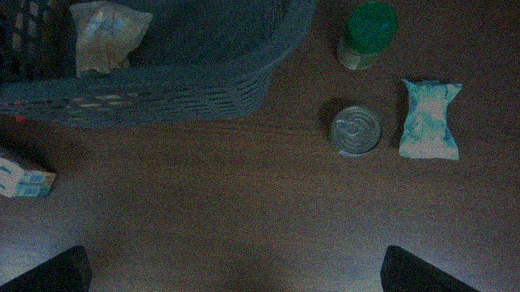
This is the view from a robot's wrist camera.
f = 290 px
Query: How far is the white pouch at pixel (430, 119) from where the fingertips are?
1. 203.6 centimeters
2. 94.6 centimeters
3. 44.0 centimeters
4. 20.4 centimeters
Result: 3
